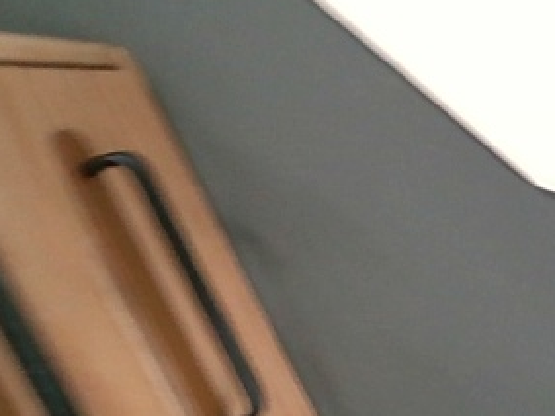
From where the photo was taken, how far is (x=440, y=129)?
0.486m

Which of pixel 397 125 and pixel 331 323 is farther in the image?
pixel 331 323

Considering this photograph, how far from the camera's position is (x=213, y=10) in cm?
51.6

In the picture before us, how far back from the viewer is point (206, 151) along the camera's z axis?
536 millimetres

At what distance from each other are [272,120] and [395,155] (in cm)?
8.7

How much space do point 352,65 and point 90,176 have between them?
0.602 feet

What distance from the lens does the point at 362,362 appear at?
0.532m

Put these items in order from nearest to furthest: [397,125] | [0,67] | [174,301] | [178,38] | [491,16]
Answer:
[0,67]
[174,301]
[491,16]
[397,125]
[178,38]

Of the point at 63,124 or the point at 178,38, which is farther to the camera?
the point at 178,38

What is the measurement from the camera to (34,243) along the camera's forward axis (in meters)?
0.352

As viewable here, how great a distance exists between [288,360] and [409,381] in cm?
9.0

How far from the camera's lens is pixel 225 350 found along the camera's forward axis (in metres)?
0.411

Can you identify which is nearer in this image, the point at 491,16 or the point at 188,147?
the point at 491,16

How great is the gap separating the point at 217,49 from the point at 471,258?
220 millimetres

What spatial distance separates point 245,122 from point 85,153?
13.1 centimetres

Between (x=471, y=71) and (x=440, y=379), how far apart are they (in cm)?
21.3

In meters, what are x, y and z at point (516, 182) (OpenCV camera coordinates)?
(0.156, -0.017, 0.478)

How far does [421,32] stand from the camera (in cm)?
47.7

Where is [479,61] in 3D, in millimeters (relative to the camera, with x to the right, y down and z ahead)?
(128, -92, 470)

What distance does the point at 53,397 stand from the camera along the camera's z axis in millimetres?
270

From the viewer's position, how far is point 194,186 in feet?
1.735

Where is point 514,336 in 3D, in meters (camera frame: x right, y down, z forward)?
(0.162, 0.088, 0.496)

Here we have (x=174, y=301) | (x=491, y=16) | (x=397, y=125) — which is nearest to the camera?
(x=174, y=301)
